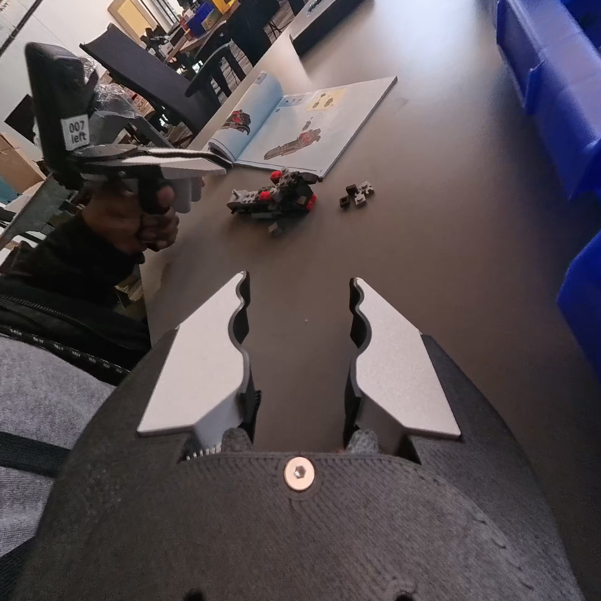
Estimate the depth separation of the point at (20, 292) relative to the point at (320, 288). 7.6 centimetres
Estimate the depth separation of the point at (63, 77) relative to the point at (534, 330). 11.8 centimetres
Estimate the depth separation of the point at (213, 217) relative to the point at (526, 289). 22.0 centimetres
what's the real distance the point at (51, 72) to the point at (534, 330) 40.8 centimetres
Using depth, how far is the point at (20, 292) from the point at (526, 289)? 43.4 centimetres
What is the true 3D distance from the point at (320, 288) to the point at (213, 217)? 22.7 centimetres
